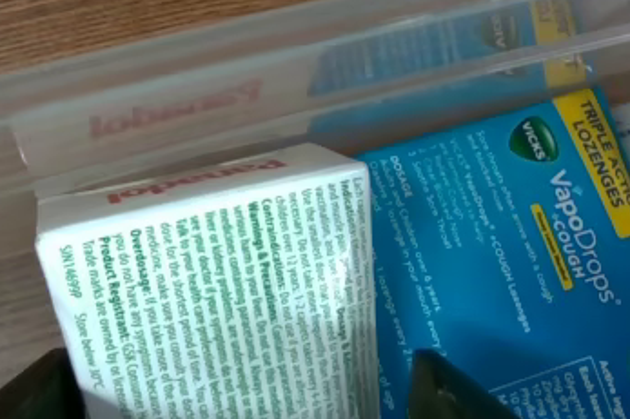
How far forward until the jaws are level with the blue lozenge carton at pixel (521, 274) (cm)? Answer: 3.1
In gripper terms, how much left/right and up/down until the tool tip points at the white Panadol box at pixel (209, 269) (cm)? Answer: left: 0.5, up: 1.8
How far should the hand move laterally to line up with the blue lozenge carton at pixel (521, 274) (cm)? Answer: right: 5.8
